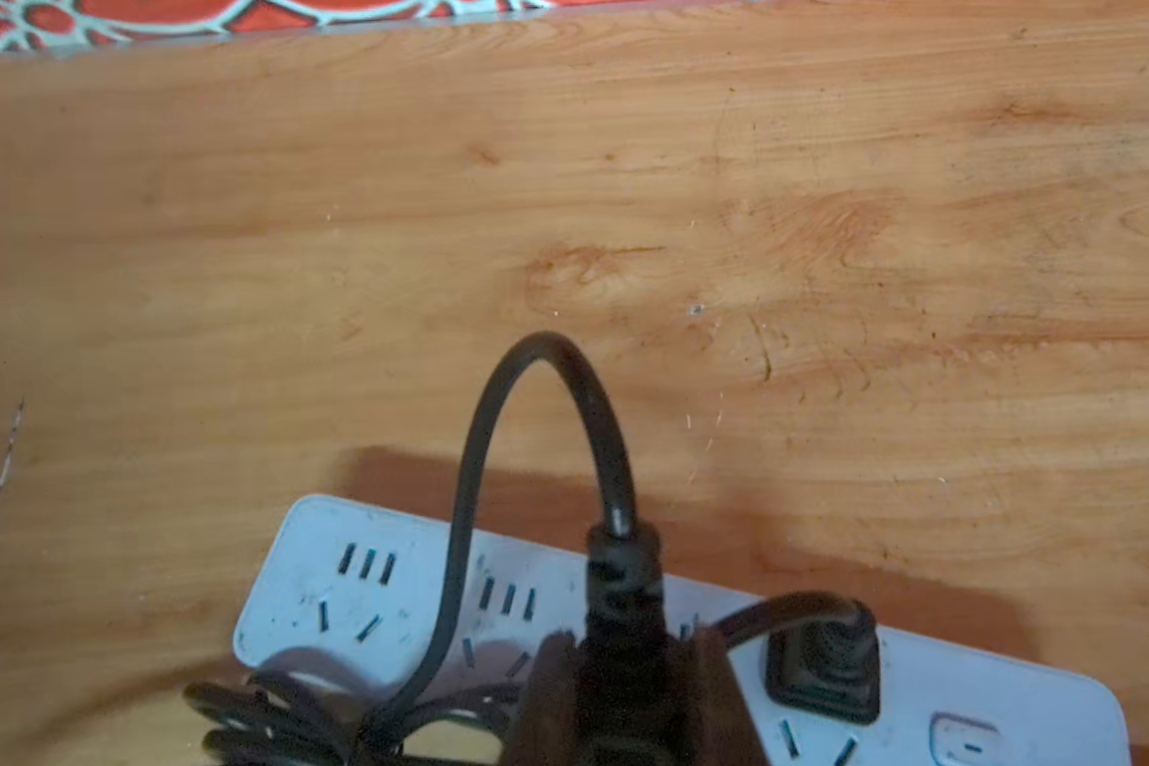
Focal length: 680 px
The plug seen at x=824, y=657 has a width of 28 millimeters.
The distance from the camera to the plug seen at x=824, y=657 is 165 millimeters.
